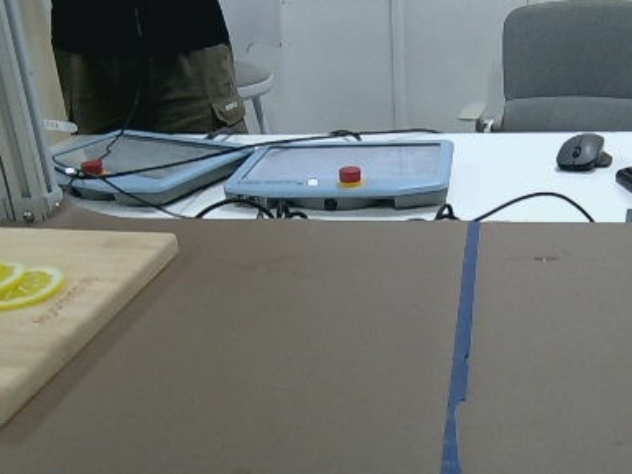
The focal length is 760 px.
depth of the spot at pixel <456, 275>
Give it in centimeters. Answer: 54.6 centimeters
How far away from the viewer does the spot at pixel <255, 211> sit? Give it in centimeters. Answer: 99.9 centimeters
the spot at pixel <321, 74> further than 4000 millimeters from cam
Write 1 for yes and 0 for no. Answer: 0
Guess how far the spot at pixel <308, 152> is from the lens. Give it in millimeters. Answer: 1142 millimeters
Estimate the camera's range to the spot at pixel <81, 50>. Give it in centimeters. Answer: 167.0 centimeters
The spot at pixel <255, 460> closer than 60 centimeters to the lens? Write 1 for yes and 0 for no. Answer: 1
